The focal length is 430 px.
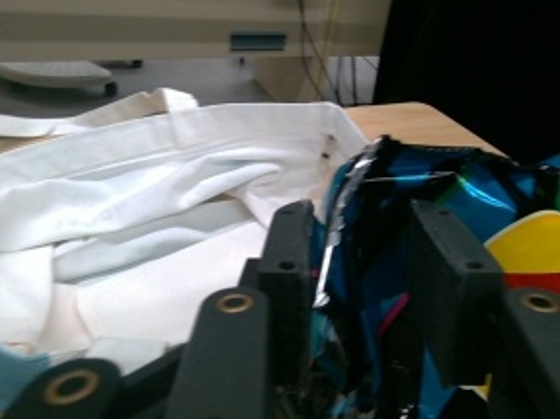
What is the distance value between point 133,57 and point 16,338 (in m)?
1.301

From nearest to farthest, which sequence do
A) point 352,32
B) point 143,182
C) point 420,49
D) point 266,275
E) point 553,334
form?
1. point 553,334
2. point 266,275
3. point 143,182
4. point 420,49
5. point 352,32

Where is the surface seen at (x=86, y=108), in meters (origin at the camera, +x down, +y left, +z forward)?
(-0.393, 0.743, 1.707)

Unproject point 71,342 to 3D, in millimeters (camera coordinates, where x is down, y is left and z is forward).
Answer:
(79, 124, 263)

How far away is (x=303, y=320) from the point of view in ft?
0.257

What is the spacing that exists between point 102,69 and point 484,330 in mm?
1950

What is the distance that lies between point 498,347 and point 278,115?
287 mm

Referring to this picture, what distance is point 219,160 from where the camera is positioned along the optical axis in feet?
1.138

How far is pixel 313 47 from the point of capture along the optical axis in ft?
5.173

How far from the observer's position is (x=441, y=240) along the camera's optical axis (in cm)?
8.3

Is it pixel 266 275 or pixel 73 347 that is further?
pixel 73 347

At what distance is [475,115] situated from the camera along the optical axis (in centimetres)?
146.8

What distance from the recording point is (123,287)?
30.0 cm

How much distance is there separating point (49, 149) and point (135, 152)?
0.188 ft

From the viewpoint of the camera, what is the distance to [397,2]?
1.347m

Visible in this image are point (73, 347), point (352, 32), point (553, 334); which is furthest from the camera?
point (352, 32)

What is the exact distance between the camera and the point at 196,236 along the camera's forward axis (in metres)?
0.340

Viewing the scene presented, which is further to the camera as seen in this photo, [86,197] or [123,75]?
[123,75]

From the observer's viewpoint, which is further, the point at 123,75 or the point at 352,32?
the point at 123,75

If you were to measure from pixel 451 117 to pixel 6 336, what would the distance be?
1.581m

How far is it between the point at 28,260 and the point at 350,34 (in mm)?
1542

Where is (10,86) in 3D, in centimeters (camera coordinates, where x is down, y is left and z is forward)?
(-48.0, 104.6, 174.4)

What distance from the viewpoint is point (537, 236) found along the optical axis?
10.5 cm
